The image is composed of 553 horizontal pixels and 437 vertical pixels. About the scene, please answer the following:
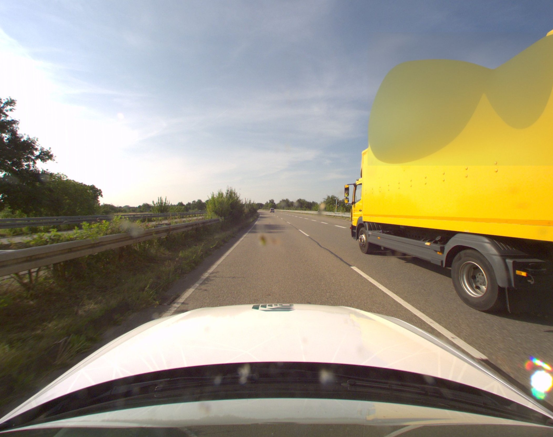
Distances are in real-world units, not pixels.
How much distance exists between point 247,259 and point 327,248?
125 inches

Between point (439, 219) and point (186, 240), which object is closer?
point (439, 219)

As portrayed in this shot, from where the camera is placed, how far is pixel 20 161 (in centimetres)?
3205

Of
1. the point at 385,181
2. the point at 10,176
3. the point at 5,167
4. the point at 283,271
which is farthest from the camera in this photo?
the point at 10,176

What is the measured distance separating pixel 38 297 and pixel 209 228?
9845 millimetres

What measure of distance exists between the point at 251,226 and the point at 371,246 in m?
16.0

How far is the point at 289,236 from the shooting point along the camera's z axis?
558 inches

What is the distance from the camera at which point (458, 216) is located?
4075mm

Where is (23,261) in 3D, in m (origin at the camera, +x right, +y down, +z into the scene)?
(-3.46, 0.58, 3.40)

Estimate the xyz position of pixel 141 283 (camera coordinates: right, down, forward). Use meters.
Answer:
(-2.40, 1.13, 4.48)

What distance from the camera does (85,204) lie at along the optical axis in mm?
55335

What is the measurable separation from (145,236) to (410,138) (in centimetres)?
683

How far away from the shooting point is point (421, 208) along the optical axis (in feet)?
16.6

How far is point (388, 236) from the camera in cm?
668

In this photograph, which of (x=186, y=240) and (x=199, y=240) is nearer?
(x=186, y=240)

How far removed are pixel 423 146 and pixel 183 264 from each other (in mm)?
5754

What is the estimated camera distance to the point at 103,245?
507 centimetres

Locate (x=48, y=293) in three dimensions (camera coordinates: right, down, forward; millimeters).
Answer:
(-3446, 1123, 3784)

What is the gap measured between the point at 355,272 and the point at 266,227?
52.1ft

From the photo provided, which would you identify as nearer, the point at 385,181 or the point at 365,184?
the point at 385,181

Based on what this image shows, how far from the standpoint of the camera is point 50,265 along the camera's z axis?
13.8 feet

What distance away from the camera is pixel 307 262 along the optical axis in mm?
7174

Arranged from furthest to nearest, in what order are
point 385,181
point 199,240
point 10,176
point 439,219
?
point 10,176, point 199,240, point 385,181, point 439,219
